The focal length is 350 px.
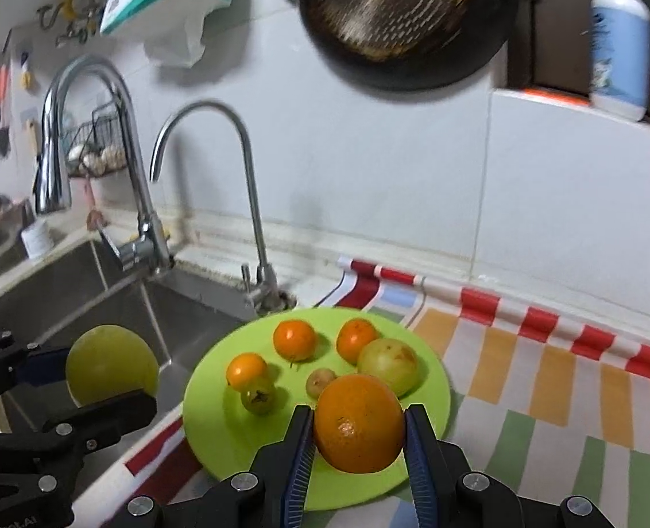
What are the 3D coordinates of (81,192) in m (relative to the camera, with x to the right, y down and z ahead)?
(-0.736, -0.245, 0.877)

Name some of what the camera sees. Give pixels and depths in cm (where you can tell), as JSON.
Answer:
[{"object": "pan", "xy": [406, 6]}, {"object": "yellow-green apple", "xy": [390, 365], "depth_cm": 25.2}, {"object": "striped cloth", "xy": [612, 442], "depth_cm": 19.6}, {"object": "soap bottle", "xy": [619, 34]}]

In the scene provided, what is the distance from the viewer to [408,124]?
0.34 metres

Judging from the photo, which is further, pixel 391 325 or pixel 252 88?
pixel 252 88

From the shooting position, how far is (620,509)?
0.14m

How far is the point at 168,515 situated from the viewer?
0.193ft

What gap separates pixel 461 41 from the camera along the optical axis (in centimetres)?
24.6

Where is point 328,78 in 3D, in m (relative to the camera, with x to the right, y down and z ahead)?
(-0.001, -0.215, 0.369)

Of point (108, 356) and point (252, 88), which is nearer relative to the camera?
point (108, 356)

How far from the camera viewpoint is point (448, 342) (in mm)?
336

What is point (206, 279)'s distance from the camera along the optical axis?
532 mm

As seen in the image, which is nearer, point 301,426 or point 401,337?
point 301,426

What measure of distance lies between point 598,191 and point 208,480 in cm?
41.1

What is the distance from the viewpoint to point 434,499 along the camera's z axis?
0.06 m

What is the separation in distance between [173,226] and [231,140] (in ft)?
0.83

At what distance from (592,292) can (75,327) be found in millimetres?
711

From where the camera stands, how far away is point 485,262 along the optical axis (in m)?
0.35

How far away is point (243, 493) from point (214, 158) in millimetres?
541
